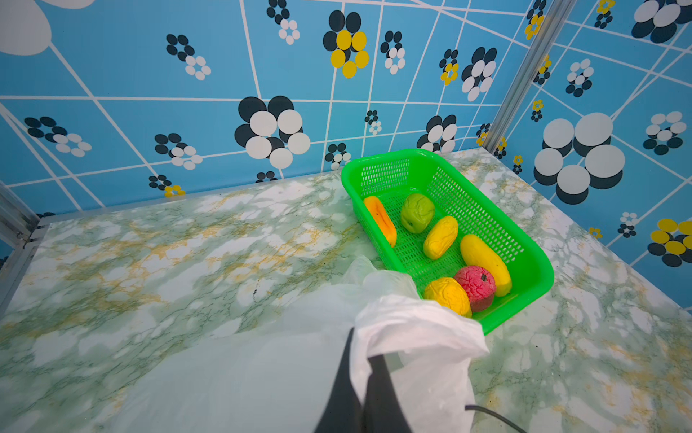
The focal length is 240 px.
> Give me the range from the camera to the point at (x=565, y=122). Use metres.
Around 0.668 m.
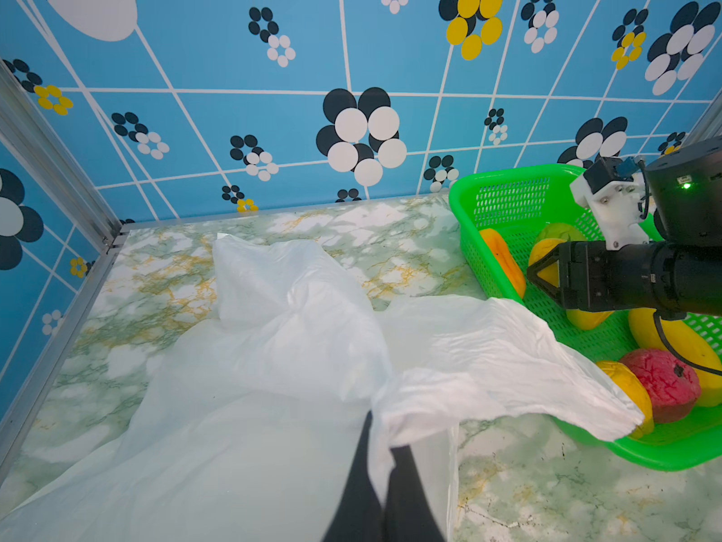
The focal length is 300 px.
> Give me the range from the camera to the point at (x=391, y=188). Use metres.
Around 0.599 m.
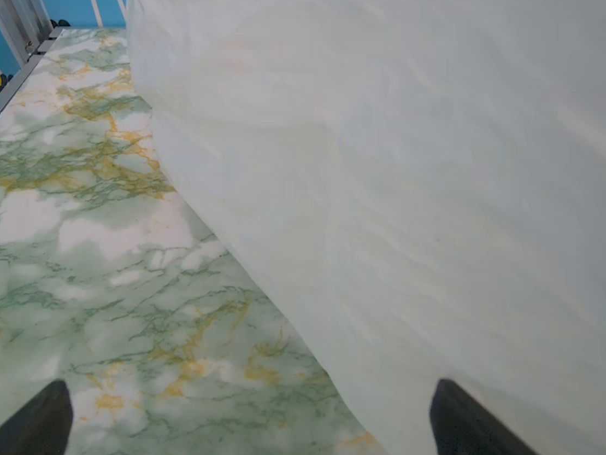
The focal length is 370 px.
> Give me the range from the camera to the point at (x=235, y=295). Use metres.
Around 0.201 m.
